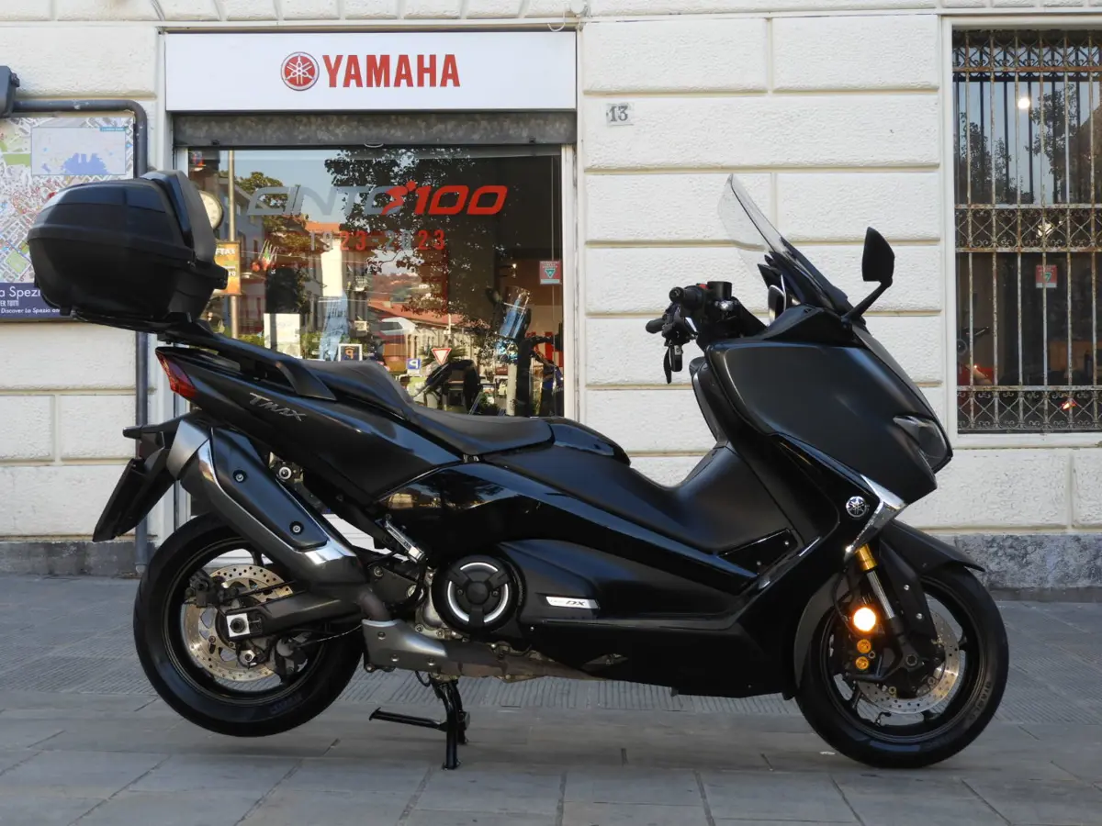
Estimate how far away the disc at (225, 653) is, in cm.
422.0
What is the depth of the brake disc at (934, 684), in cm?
419.0
